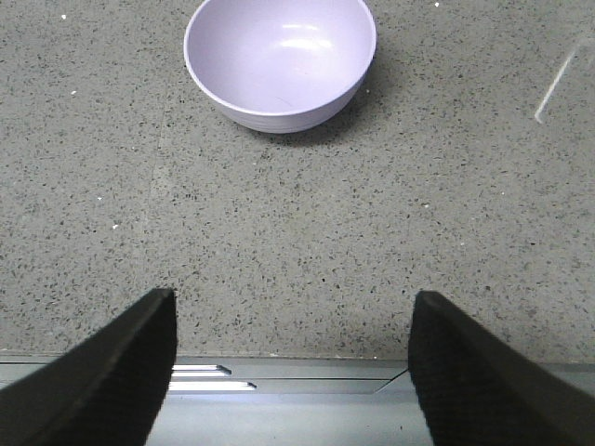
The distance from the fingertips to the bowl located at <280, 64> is 28.4cm.
